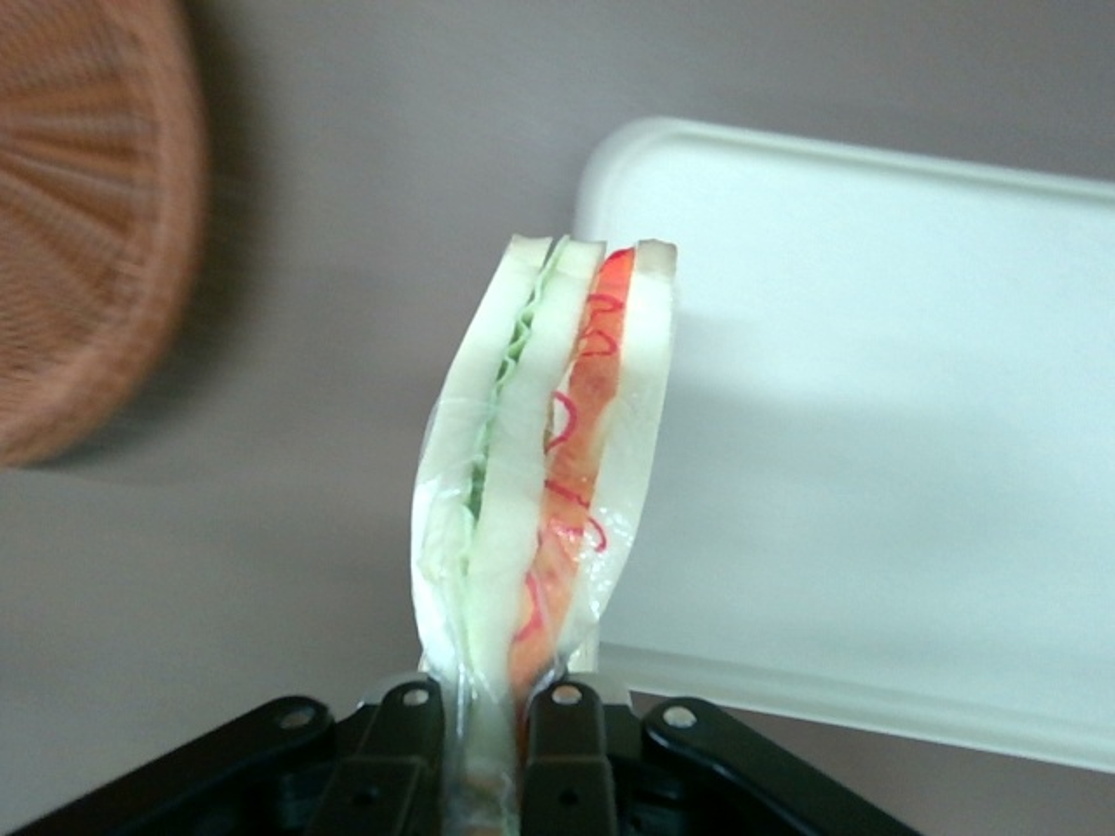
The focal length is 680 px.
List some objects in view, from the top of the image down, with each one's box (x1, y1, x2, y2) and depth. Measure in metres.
- brown wicker basket: [0, 0, 206, 465]; 0.288 m
- white plastic tray: [577, 120, 1115, 770]; 0.315 m

